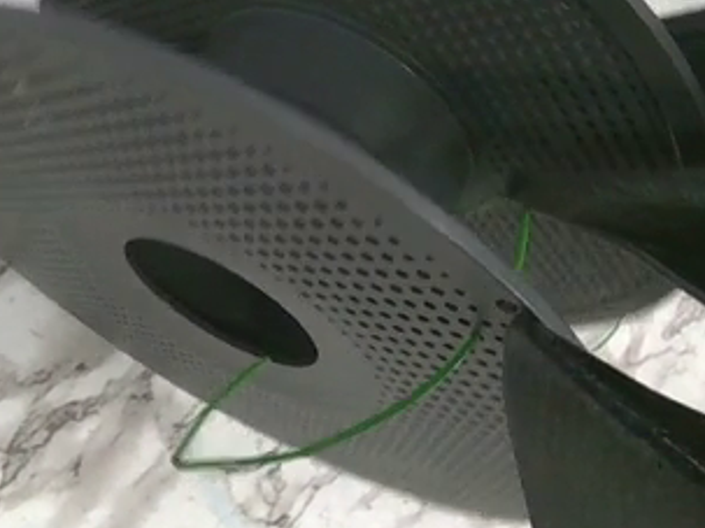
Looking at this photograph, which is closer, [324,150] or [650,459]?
[650,459]

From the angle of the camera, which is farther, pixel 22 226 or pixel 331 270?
pixel 22 226

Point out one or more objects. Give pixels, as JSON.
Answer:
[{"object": "thin green cable", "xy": [385, 415]}]

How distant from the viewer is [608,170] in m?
0.182

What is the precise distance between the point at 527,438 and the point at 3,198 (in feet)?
0.485

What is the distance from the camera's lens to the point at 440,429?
208mm

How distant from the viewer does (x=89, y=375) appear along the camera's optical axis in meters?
0.322

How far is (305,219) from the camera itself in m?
0.164

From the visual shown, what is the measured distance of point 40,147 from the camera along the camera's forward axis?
188 millimetres

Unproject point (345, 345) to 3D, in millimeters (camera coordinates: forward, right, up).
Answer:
(198, -2, -17)

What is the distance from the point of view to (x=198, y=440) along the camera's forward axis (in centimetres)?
35.3

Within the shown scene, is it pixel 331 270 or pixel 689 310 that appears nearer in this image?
pixel 331 270

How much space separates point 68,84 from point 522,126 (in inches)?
3.50

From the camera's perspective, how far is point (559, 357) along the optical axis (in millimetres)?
128

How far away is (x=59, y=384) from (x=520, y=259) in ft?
0.583

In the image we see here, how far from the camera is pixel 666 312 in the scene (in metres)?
0.525

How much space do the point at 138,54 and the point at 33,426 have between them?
20.4cm

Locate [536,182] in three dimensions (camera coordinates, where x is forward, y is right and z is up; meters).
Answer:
(0.190, 0.037, 0.017)
